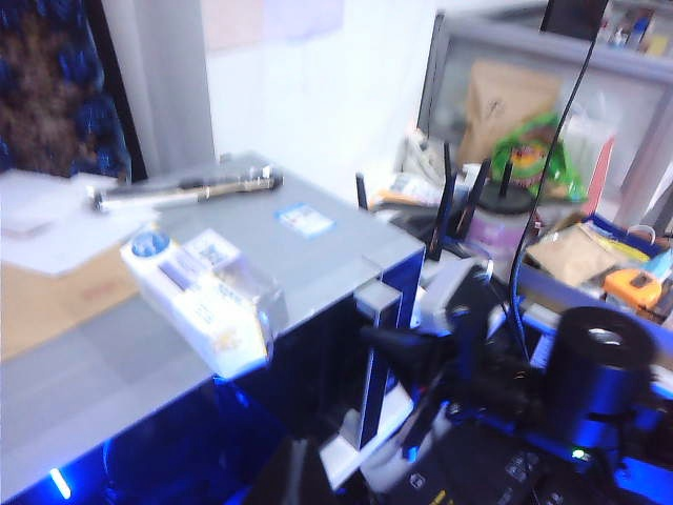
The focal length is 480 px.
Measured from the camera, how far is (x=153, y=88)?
2.725ft

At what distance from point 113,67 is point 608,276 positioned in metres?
0.849

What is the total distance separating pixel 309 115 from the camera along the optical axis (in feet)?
2.967

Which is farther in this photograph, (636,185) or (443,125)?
(443,125)

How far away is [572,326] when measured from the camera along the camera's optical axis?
1.047ft

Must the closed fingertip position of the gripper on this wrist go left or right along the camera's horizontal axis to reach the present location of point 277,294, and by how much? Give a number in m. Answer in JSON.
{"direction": "left", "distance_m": 0.042}

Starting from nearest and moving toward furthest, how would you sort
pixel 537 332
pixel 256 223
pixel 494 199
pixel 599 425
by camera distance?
pixel 599 425, pixel 256 223, pixel 537 332, pixel 494 199

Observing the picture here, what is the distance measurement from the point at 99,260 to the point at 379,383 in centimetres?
31.8

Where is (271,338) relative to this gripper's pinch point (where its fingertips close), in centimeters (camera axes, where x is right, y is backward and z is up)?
(-4.5, -25.7, -2.5)

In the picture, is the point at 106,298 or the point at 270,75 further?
the point at 270,75

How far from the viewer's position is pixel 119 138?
2.302 feet

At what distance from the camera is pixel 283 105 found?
84.5 cm

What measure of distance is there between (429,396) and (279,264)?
7.77 inches

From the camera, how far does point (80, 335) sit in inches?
15.04

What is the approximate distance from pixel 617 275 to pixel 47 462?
33.65 inches

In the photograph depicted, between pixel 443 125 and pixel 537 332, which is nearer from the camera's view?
pixel 537 332

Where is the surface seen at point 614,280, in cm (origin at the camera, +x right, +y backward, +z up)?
(46.1, -82.2, -4.6)

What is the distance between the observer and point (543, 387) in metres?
0.349

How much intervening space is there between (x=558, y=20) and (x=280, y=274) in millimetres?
1365

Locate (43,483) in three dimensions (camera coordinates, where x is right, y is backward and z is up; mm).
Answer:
(-183, -290, -140)

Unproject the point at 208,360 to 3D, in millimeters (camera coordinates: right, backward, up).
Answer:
(-98, -344, -77)

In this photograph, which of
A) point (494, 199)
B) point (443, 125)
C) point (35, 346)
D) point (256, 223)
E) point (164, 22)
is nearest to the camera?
point (35, 346)

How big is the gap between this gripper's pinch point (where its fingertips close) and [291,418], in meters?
0.513

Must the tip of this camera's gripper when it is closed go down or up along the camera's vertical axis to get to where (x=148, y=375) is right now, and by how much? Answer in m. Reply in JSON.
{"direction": "down", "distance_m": 0.052}

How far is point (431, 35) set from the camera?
1.084m

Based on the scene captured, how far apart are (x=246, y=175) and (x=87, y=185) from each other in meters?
0.184

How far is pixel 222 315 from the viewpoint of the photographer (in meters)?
0.330
